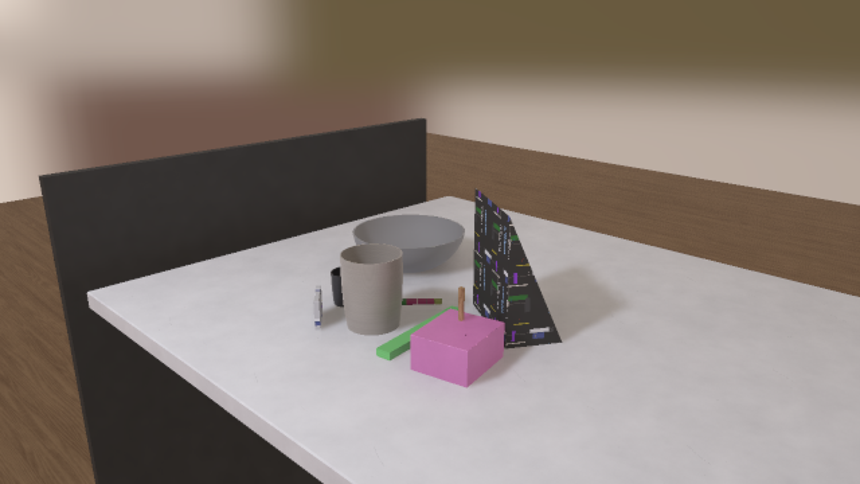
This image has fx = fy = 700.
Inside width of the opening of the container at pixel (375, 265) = 8.4 cm
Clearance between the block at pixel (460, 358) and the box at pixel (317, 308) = 17.3 cm
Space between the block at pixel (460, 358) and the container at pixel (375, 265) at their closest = 7.9 cm
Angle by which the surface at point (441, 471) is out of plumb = 90°
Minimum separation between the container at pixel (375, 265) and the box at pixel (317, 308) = 3.3 cm
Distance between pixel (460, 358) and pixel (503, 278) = 14.0 cm
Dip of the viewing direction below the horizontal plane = 19°
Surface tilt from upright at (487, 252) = 0°
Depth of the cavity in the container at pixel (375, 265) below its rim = 10.0 cm
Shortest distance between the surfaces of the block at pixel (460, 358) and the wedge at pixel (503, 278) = 2.1 cm
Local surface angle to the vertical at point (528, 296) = 0°
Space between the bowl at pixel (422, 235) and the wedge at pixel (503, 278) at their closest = 10.7 cm
